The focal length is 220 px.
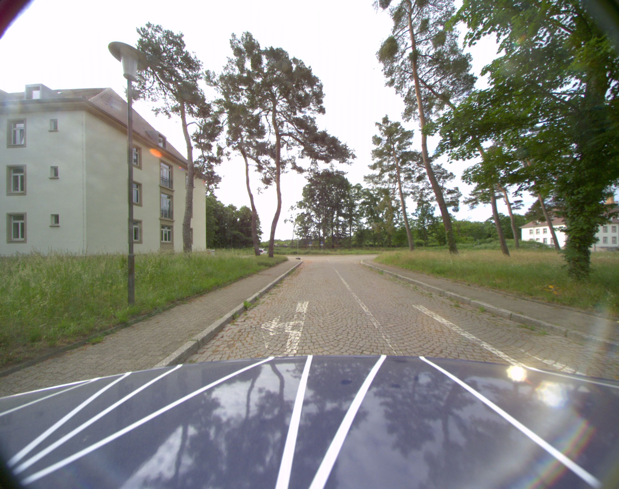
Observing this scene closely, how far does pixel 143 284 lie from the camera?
5008 millimetres

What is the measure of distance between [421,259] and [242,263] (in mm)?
10572

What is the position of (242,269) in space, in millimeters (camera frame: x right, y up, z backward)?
(-3706, -1231, -11776)

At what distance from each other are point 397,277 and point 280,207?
13718mm

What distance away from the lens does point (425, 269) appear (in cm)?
1222

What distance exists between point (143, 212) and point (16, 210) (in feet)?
24.3

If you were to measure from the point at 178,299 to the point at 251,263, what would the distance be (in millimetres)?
7632

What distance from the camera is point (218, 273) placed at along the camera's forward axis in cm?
935

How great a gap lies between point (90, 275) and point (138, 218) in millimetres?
18698

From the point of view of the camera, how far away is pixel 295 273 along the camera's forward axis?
14.4 metres

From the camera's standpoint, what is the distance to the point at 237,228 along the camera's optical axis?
73.3 m

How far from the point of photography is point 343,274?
44.5ft

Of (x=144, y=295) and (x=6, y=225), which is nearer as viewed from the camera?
(x=144, y=295)

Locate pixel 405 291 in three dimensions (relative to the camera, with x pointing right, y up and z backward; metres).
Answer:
(3.71, -1.74, -8.52)

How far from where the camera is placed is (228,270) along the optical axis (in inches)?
413

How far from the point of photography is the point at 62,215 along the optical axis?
15801 millimetres

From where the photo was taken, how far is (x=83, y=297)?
4.38m

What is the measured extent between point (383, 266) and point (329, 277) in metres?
7.69

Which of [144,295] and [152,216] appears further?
[152,216]

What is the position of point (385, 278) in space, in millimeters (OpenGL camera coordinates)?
(4242, -1783, -12382)

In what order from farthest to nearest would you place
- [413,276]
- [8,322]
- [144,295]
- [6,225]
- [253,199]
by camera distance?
[253,199]
[6,225]
[413,276]
[144,295]
[8,322]

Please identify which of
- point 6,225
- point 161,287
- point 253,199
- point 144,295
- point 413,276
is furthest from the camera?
point 253,199

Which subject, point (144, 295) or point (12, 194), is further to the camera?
point (12, 194)
